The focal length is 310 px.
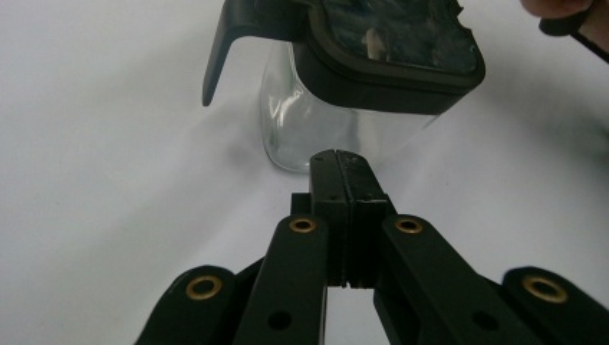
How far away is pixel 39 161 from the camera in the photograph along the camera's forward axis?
13.9cm

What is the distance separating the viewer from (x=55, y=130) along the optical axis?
0.147 meters

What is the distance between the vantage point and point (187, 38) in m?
0.194

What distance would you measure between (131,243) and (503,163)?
0.816 feet

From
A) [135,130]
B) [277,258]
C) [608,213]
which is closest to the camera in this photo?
[277,258]

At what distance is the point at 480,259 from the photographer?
7.40 inches

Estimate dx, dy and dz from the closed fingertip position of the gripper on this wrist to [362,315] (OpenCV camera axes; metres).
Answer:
(0.019, 0.064, 0.039)

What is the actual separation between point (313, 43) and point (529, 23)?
36.9 cm

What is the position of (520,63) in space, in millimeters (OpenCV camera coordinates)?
(213, -105, 301)

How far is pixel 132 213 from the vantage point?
141 millimetres

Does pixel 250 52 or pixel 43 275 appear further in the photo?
pixel 250 52

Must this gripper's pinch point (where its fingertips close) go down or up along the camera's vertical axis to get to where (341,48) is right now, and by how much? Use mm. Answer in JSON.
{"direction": "up", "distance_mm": 45}

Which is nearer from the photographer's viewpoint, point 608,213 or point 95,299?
point 95,299

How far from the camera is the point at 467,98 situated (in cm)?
25.3

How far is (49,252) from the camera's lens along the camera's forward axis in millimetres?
126

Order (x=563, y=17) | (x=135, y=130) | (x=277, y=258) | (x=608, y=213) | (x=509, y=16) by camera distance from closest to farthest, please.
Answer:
1. (x=277, y=258)
2. (x=135, y=130)
3. (x=563, y=17)
4. (x=608, y=213)
5. (x=509, y=16)

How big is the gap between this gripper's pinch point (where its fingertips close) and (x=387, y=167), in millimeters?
96

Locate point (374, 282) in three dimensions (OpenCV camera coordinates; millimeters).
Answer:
(19, 30, 84)

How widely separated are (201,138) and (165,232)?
53 millimetres

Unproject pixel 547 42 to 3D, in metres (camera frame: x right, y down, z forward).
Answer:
(0.268, -0.141, 0.337)

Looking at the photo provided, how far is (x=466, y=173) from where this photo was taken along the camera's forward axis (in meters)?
0.216

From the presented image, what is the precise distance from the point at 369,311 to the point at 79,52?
0.206 metres

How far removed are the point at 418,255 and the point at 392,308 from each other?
0.017m

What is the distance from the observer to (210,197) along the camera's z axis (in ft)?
0.509

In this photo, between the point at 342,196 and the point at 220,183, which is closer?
the point at 342,196

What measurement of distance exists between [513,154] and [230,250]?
22.5 cm

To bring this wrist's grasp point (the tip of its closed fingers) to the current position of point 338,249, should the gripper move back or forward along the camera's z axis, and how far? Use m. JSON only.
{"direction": "back", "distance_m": 0.030}
